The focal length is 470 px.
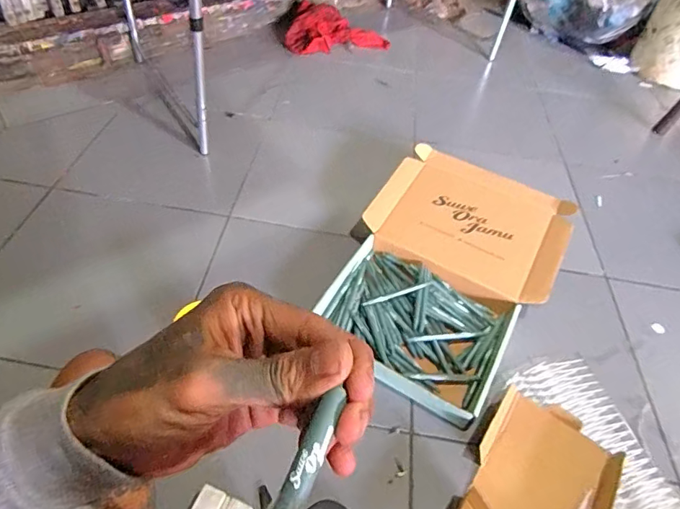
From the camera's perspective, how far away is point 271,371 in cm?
19.5

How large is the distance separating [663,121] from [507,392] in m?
0.992

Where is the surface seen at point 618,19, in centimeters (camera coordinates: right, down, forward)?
(87.5, -74.5, 149.7)

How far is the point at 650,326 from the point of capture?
914 millimetres

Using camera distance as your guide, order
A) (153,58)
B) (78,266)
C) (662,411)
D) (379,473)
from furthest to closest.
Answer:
1. (153,58)
2. (78,266)
3. (662,411)
4. (379,473)

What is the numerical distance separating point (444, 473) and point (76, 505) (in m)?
0.580

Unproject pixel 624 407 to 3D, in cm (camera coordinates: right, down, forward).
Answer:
(46.5, 24.9, 81.2)

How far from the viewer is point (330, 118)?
4.162 ft

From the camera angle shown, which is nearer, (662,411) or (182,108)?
(662,411)

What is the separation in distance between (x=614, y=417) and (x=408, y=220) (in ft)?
1.576

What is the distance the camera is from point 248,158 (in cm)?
113.4

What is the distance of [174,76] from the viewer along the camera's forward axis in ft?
4.646

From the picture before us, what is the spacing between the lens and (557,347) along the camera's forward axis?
0.865 m

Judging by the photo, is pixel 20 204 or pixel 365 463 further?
pixel 20 204

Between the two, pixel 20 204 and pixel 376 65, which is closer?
pixel 20 204

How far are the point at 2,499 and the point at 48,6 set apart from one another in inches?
56.27

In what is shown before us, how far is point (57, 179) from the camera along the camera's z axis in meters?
1.008

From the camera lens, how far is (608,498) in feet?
2.268

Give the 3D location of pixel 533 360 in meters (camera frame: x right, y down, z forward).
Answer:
(0.332, 0.181, 0.841)

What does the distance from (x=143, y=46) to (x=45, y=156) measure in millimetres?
510

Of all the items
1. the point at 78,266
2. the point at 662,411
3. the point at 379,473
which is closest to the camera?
the point at 379,473

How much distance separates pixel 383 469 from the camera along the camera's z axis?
70.7 centimetres

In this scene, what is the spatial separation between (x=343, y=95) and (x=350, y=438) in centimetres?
127.5
